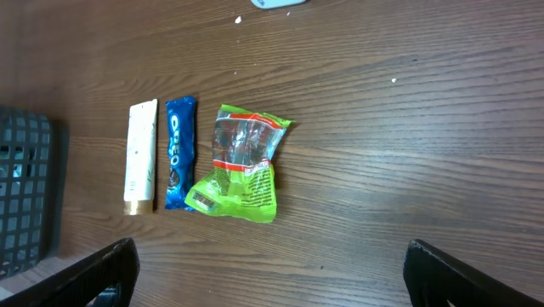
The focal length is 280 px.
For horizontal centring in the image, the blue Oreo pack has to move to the right.
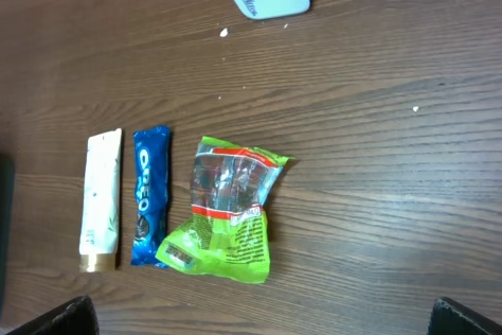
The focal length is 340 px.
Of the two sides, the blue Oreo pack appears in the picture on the left.
